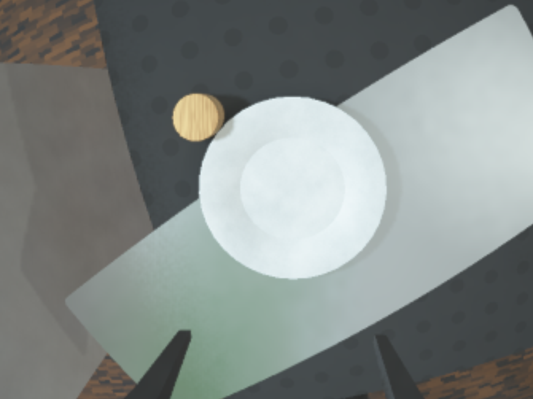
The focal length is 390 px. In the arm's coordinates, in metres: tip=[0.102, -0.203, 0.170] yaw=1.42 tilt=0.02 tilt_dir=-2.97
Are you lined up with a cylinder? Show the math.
Cylinder: pixel (198, 116)
Going straight down, the gripper lands at: (293, 208)
Error right in the picture: about -0.095 m
Error up in the picture: about 0.099 m
Picture right, in the arm's axes = (cos(yaw), sin(yaw)) = (cos(1.42), sin(1.42)) = (0.150, 0.989)
Picture up, in the arm's axes = (-sin(yaw), cos(yaw)) = (-0.989, 0.150)
Move = error right * picture right + error up * picture up = -0.095 * (0.150, 0.989) + 0.099 * (-0.989, 0.150) = (-0.112, -0.079) m
Goal = tip + move = (0.102, -0.203) + (-0.112, -0.079) = (-0.010, -0.282) m
Length of the move = sqrt((-0.112)^2 + (-0.079)^2) = 0.137 m
Lined up (within 0.02 m)? 0.137 >= 0.02, so no
